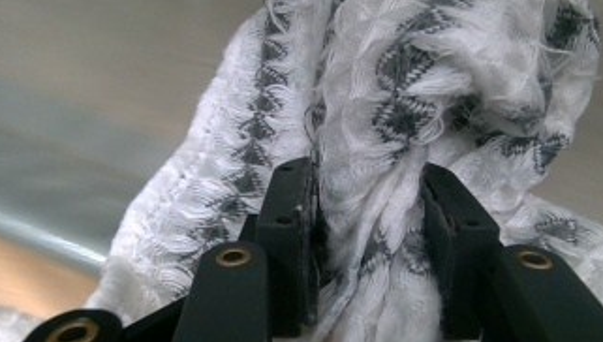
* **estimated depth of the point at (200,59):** 147 millimeters
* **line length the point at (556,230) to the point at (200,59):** 123 millimeters
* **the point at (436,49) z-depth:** 82 millimeters
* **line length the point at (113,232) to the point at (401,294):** 67 millimeters
